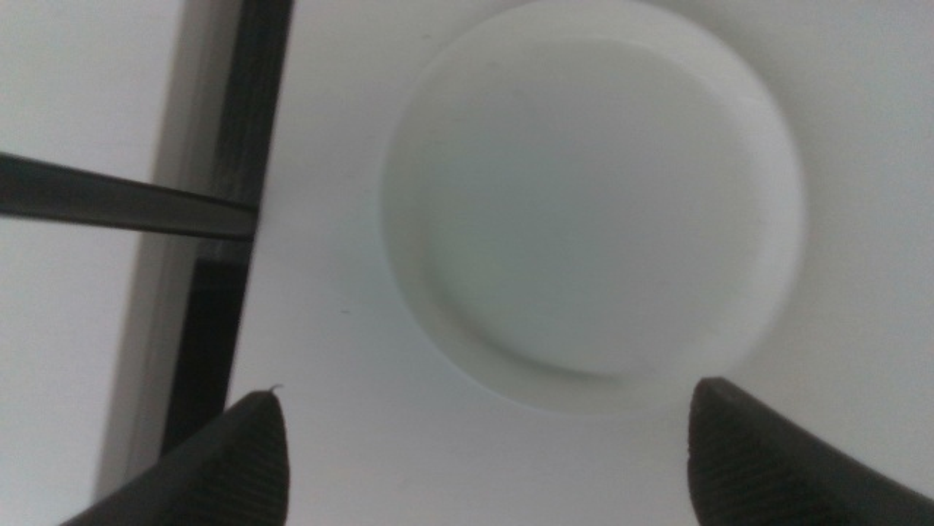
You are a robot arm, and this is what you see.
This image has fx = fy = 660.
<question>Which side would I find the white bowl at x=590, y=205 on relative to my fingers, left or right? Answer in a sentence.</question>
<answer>To line up with the white bowl, the gripper must shift right.</answer>
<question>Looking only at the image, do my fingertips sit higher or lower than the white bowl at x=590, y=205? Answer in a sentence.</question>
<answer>The fingertips are lower in the image.</answer>
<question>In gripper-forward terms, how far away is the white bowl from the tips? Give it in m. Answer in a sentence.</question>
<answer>Ignoring sideways offset, the white bowl is ahead of the fingertips along the gripper's axis by 0.190 m.</answer>
